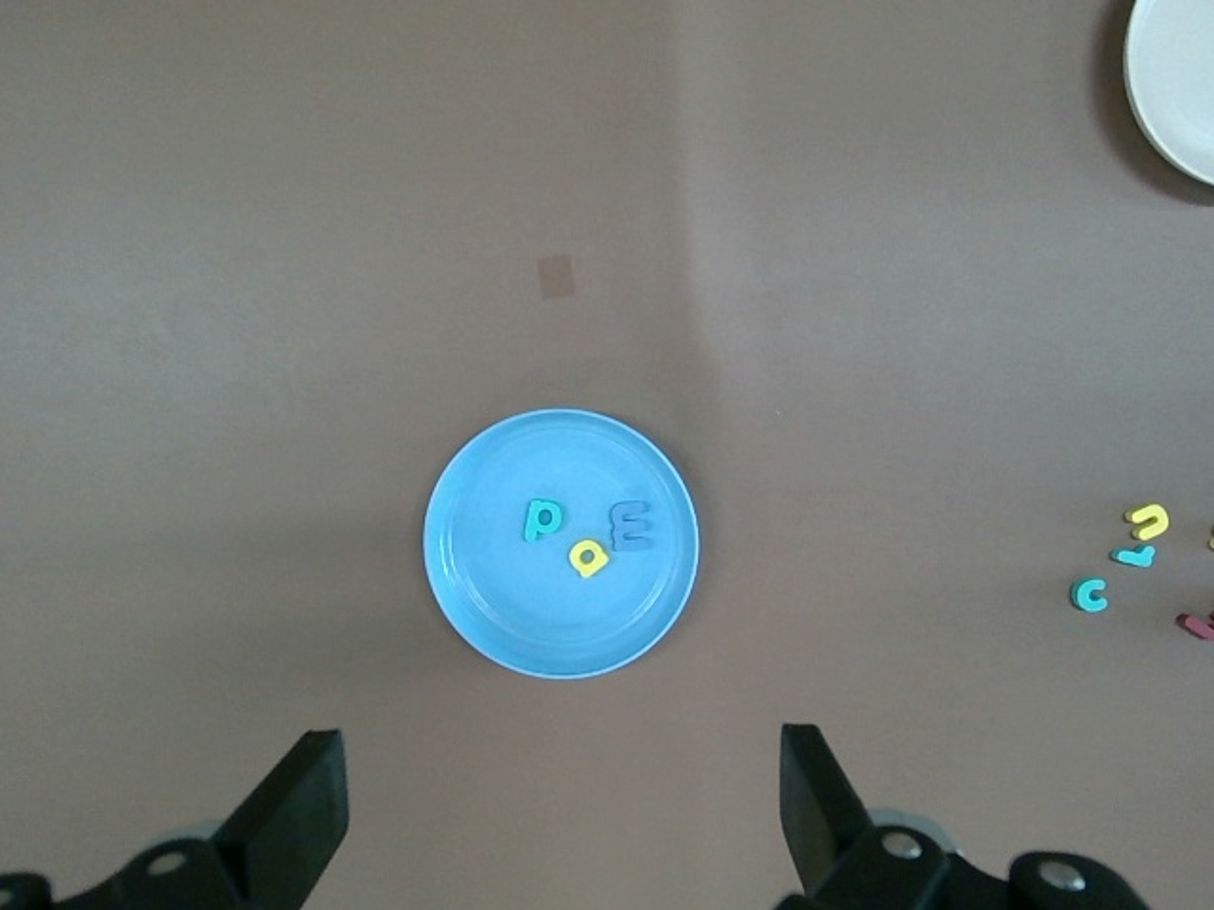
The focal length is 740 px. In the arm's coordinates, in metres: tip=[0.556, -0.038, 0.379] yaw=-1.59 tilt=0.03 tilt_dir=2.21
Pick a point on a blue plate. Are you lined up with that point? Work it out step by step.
Blue plate: pixel (562, 535)
Going straight down, the gripper lands at: (611, 493)
Gap right in the picture ≈ -0.036 m
Gap up in the picture ≈ -0.032 m
Picture right, in the arm's axes = (cos(yaw), sin(yaw)) = (cos(-1.59), sin(-1.59)) = (-0.019, -1.000)
Picture up, in the arm's axes = (-sin(yaw), cos(yaw)) = (1.000, -0.019)
Move = gap right × picture right + gap up × picture up = -0.036 × (-0.019, -1.000) + (-0.032) × (1.000, -0.019) = (-0.031, 0.037) m
Target = tip + move = (0.556, -0.038) + (-0.031, 0.037) = (0.525, -0.001) m
Distance to move = √((-0.031)² + 0.037²) = 0.048 m
Lined up (within 0.02 m)? 0.048 ≥ 0.02, so no
